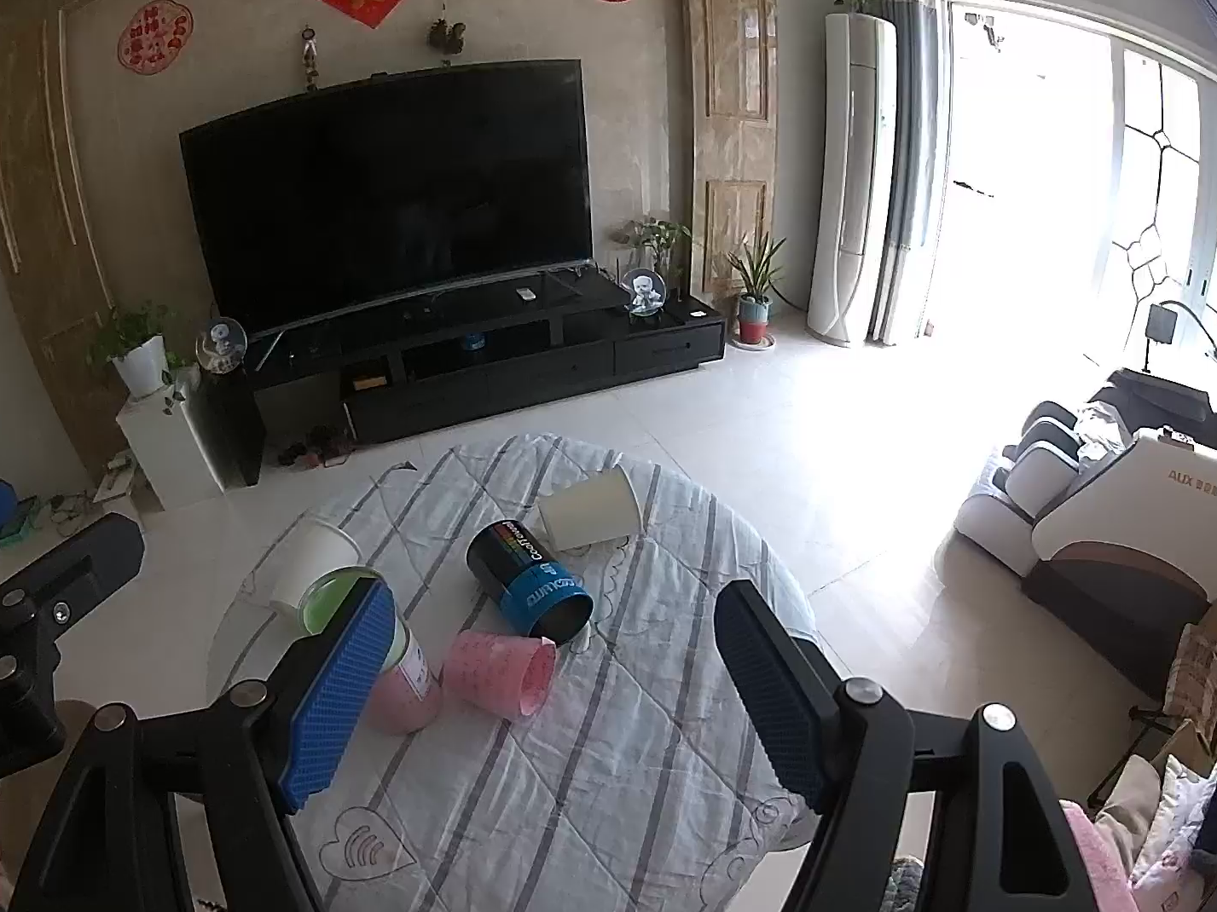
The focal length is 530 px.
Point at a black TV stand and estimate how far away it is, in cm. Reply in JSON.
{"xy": [402, 366], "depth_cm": 177.6}
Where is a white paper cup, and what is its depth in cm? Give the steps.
Location: (596, 509)
Edge pixels: (544, 527), (634, 497)
Apparent size = sqrt((634 - 544)^2 + (527 - 497)^2) = 95 px
Physical size ≈ 8.8 cm
Depth = focal length * physical size / apparent size = 530 * 8.8 / 95 = 49.1 cm
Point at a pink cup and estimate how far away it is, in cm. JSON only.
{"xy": [501, 674], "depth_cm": 35.2}
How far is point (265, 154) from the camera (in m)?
1.341
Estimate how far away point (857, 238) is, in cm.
209.3
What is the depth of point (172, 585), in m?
1.375
